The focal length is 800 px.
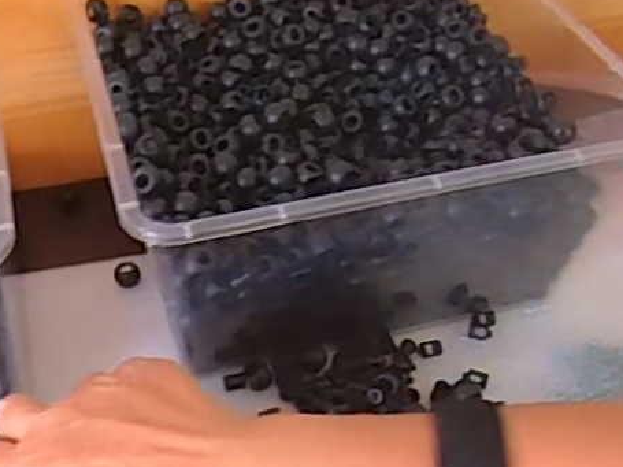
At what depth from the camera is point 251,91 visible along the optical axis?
51.6 centimetres

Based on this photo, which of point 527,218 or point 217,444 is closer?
point 217,444

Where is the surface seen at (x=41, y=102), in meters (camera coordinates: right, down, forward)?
(-0.201, -0.097, 0.589)

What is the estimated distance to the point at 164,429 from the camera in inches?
11.79

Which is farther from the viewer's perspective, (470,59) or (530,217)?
(470,59)

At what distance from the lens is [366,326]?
1.545ft

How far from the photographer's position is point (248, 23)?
0.56 m

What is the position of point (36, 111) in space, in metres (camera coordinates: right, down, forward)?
(-0.205, -0.091, 0.591)

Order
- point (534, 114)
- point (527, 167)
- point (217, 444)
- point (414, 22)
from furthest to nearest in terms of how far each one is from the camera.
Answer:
point (414, 22), point (534, 114), point (527, 167), point (217, 444)

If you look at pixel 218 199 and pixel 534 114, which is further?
pixel 534 114

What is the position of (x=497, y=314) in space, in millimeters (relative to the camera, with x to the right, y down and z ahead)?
(118, 52, 508)

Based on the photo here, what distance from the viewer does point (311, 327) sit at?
0.47 meters

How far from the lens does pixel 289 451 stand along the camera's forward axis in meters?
0.27

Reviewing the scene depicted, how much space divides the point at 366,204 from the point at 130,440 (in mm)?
155

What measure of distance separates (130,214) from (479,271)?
228 mm

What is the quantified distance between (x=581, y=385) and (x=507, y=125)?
16.4 cm

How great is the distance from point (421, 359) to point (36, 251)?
31.5 cm

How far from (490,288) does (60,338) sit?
0.28 m

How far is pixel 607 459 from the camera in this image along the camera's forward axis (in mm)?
254

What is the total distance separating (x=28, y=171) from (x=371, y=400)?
0.33 m

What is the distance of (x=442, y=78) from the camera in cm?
54.8

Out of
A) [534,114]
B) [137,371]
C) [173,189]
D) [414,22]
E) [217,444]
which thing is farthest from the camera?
[414,22]

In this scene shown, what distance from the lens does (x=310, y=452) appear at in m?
0.27
